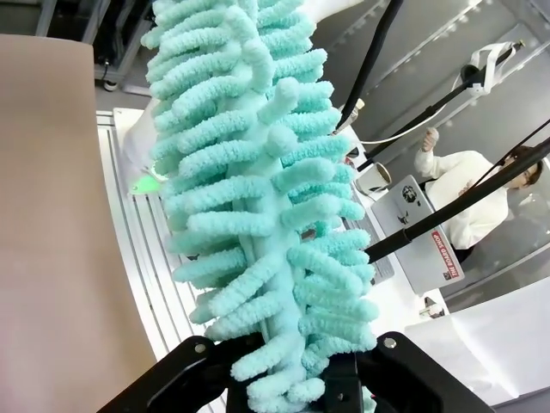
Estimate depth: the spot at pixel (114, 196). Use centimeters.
Approximately 51.1 cm.
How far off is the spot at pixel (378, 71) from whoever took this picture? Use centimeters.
Approximately 190.3 cm.
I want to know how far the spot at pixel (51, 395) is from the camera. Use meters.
Approximately 0.241 m.
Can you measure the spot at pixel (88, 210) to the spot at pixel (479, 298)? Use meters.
Approximately 2.280 m.
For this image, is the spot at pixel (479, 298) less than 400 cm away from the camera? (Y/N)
Y.
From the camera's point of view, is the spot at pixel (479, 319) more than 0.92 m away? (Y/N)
N.
